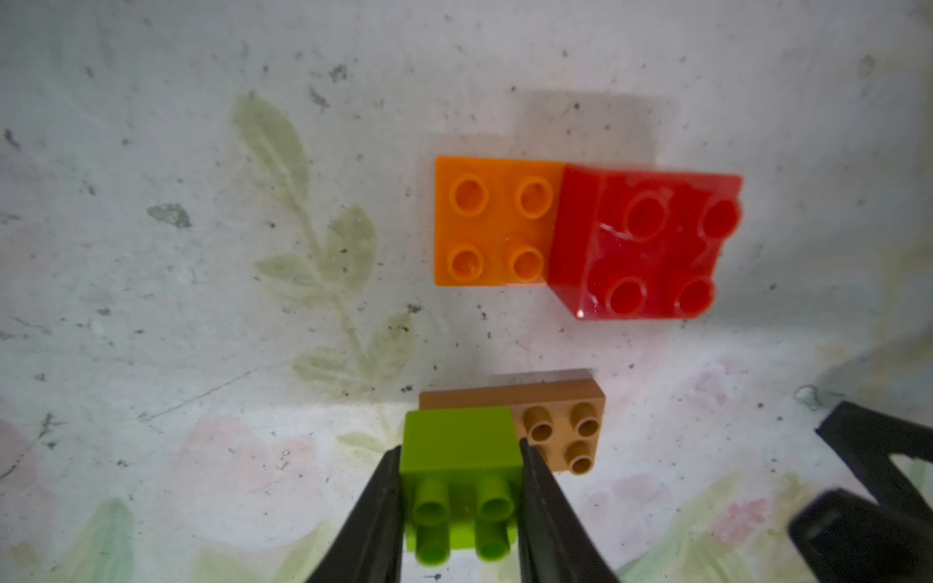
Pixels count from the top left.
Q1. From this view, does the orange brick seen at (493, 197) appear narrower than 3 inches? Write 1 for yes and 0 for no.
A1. 1

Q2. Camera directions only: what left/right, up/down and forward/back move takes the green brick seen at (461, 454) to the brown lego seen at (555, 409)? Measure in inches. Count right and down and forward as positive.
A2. 1.3, -0.1, 1.0

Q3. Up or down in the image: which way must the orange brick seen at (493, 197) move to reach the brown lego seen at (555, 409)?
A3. down

